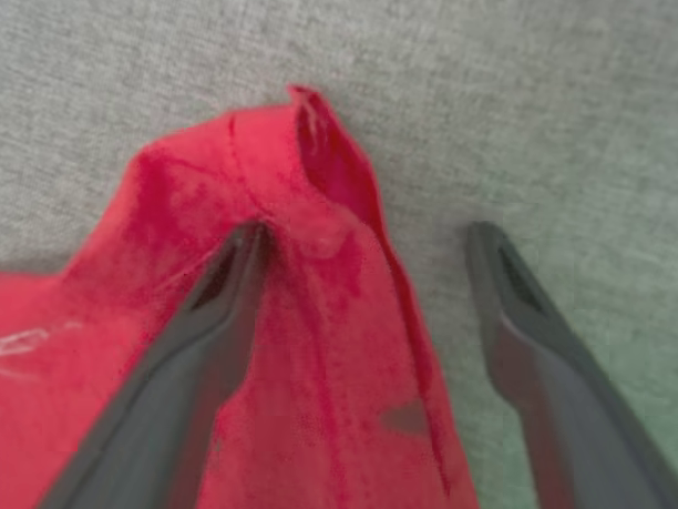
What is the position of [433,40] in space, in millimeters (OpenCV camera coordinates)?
(19, -44, 107)

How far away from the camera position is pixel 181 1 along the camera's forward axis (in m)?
0.114

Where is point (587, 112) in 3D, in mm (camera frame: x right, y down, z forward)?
(50, -28, 105)

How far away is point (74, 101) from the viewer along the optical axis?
0.124 meters

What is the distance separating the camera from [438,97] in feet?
0.359

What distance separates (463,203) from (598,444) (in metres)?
0.055

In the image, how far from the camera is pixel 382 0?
10.7cm

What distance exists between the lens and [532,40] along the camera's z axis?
0.103 m

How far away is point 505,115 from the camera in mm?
108

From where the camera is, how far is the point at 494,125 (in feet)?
0.356

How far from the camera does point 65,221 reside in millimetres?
131

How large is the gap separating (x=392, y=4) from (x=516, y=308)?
0.065 metres

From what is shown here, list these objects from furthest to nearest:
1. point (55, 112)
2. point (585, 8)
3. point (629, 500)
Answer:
point (55, 112) → point (585, 8) → point (629, 500)

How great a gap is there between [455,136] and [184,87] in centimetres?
6.1

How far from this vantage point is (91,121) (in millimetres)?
125

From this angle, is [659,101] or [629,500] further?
[659,101]

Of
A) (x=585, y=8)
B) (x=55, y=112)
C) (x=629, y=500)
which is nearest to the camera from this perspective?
(x=629, y=500)

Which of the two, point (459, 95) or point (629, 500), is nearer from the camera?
point (629, 500)

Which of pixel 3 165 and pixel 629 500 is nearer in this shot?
pixel 629 500

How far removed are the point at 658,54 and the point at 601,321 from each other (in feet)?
0.178

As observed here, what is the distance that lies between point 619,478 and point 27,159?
13.6cm

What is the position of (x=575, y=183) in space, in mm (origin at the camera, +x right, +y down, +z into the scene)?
(48, -15, 108)
